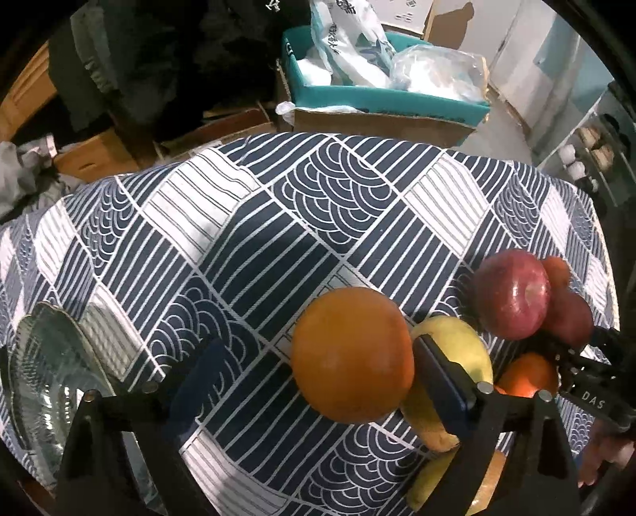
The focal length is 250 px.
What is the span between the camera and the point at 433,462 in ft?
0.411

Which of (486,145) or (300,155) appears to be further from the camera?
(486,145)

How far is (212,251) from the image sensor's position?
147 millimetres

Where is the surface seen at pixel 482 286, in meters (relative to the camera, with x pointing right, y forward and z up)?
(0.114, 0.139, -0.013)

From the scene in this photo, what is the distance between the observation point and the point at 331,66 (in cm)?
29.5

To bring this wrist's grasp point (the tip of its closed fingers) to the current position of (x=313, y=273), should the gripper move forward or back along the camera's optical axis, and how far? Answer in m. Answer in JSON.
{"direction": "forward", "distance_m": 0.023}

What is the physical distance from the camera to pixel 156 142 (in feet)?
1.802

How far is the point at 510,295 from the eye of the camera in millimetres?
119

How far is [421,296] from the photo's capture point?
166mm

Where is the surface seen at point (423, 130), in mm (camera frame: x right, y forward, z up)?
(181, 338, 233)

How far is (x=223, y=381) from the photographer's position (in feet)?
0.394

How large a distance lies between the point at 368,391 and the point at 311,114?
0.334m

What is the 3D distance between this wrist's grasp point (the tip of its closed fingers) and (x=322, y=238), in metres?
0.063

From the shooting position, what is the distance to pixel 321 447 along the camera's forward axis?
0.392 ft

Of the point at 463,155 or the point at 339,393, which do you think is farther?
the point at 463,155

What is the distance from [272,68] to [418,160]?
393 mm

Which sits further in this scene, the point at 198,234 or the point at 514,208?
the point at 514,208

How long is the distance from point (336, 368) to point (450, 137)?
0.462m

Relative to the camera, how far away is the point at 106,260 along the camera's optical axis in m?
0.148

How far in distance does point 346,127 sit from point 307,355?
33.8 centimetres

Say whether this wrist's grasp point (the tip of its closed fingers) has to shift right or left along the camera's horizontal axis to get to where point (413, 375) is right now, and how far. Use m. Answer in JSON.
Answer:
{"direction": "right", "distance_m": 0.047}

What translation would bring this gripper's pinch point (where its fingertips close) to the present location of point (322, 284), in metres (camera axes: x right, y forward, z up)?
(0.004, 0.022, 0.024)

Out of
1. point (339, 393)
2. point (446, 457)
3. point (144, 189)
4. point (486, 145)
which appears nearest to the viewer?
point (339, 393)

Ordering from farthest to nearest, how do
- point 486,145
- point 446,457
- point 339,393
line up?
point 486,145 > point 446,457 > point 339,393

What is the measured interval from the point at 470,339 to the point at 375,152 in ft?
0.501

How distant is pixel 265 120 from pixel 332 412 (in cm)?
57.6

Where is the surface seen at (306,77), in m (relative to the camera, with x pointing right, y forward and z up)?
(-0.016, 0.306, 0.308)
